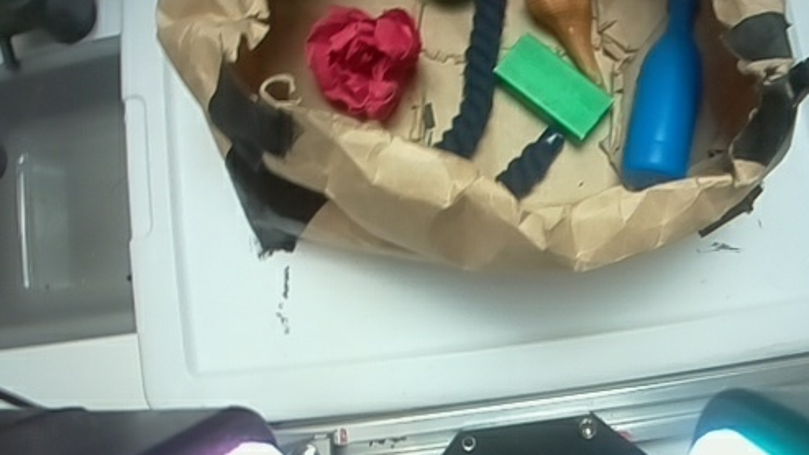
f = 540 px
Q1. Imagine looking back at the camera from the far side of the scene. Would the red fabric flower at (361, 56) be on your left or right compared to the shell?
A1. right

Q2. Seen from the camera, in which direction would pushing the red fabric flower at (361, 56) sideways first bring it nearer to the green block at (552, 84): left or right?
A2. right

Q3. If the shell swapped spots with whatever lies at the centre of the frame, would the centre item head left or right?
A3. right

